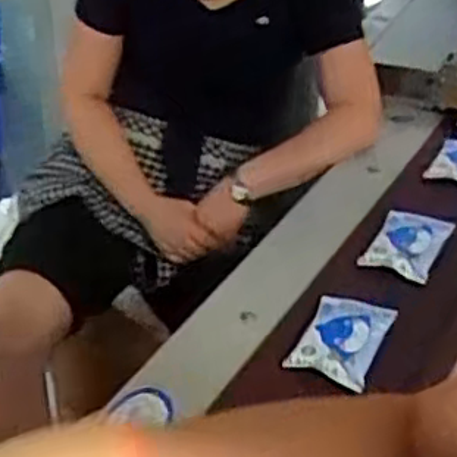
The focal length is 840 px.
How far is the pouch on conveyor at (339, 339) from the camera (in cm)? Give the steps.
Opposite edges: (362, 301), (327, 380)
Actual size ≈ 9.6 cm
Size in pixels = √((362 - 327)² + (380 - 301)²) = 86 px
Distance = focal length · actual size / size in pixels = 840 · 9.6 / 86 = 93.8 cm
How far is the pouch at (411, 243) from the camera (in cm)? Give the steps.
Opposite edges: (357, 265), (454, 224)
Actual size ≈ 13.3 cm
Size in pixels = √((454 - 357)² + (265 - 224)²) = 105 px
Distance = focal length · actual size / size in pixels = 840 · 13.3 / 105 = 106.4 cm
